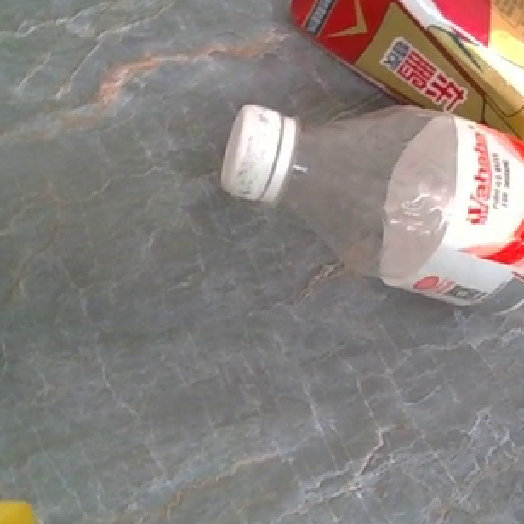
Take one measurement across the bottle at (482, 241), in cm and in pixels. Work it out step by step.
Physical size ~ 6.6 cm
Opposite edges: (463, 306), (514, 138)
Apparent size = sqrt((514 - 463)**2 + (306 - 138)**2) = 176 px
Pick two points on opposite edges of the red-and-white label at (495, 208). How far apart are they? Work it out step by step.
Physical size ~ 6.6 cm
Opposite edges: (460, 305), (520, 140)
Apparent size = sqrt((520 - 460)**2 + (305 - 140)**2) = 176 px
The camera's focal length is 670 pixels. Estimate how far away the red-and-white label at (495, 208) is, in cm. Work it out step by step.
Depth = focal length * physical size / apparent size = 670 * 6.6 / 176 = 25.1 cm
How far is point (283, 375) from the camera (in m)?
0.244
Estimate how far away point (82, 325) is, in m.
0.220
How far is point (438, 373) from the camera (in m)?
0.272
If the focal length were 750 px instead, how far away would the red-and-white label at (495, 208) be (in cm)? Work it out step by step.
Depth = focal length * physical size / apparent size = 750 * 6.6 / 176 = 28.1 cm
